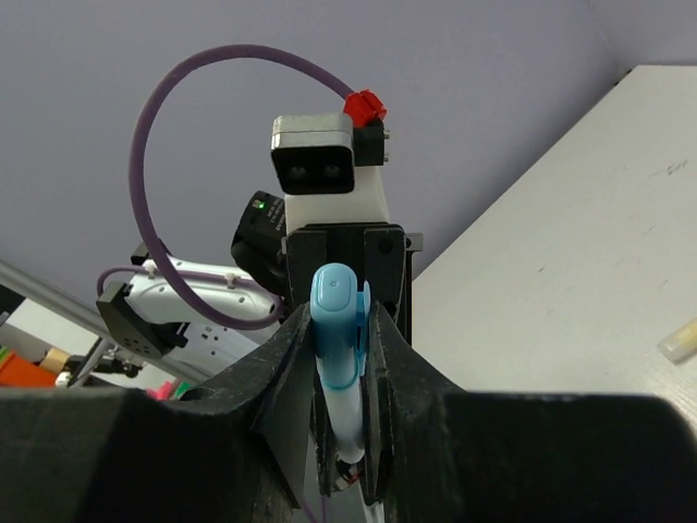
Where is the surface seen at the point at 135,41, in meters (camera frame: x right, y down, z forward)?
(-0.333, -0.326, 0.636)

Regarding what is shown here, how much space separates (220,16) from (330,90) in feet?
0.651

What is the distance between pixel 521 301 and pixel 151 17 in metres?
0.686

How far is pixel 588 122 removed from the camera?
2.486ft

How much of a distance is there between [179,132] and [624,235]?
685mm

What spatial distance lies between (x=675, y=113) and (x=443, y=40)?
14.74 inches

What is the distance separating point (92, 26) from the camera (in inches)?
24.27

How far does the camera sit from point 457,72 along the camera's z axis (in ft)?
2.480

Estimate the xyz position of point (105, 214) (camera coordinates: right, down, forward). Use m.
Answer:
(-0.433, -0.078, 0.730)

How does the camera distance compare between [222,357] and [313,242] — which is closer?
[313,242]

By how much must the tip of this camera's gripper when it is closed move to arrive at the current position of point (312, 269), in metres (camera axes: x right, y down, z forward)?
(-0.018, -0.013, 0.076)

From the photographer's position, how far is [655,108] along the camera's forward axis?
0.660 meters

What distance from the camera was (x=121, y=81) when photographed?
0.653 m

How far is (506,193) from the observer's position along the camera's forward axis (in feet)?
2.652

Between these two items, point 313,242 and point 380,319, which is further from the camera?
point 313,242

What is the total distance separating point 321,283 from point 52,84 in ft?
2.383

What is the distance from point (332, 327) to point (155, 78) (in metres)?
0.693

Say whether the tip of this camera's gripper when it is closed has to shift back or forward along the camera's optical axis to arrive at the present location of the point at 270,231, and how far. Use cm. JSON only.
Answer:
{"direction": "forward", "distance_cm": 16.2}

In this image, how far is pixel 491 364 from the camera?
59.4cm

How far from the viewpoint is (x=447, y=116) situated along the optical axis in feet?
2.570

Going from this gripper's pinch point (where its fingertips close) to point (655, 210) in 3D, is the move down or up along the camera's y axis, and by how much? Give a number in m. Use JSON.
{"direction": "up", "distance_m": 0.082}

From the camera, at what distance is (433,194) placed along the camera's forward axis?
841mm

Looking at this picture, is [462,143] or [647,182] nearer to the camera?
[647,182]

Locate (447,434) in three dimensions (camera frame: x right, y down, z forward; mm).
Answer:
(7, 14, 33)

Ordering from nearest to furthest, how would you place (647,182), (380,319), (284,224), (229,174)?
(380,319)
(284,224)
(647,182)
(229,174)

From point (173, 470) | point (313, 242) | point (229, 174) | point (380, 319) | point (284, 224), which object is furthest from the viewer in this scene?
point (229, 174)

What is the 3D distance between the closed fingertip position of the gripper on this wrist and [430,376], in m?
0.069
